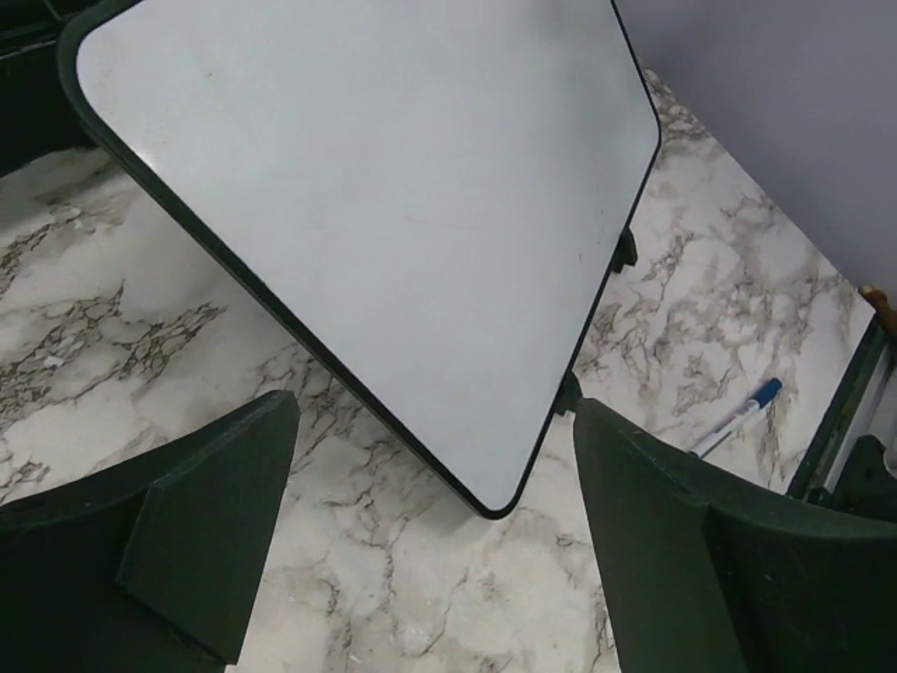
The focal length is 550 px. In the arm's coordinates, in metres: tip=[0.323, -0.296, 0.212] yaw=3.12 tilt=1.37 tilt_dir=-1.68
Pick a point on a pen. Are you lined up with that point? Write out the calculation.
Pen: pixel (743, 414)
Where the gripper would land if lowered straight down: (315, 521)
Offset right in the picture: about 0.340 m
Offset up in the picture: about 0.103 m
Picture right, in the arm's axes = (cos(yaw), sin(yaw)) = (cos(3.12), sin(3.12)) = (-1.000, 0.022)
Picture up, in the arm's axes = (-sin(yaw), cos(yaw)) = (-0.022, -1.000)
Move = offset right * picture right + offset up * picture up = 0.340 * (-1.000, 0.022) + 0.103 * (-0.022, -1.000) = (-0.342, -0.096) m
New position = tip + move = (0.323, -0.296) + (-0.342, -0.096) = (-0.019, -0.392) m
Distance to move = sqrt((-0.342)^2 + (-0.096)^2) = 0.355 m
Lined up (within 0.02 m)? 0.355 >= 0.02, so no
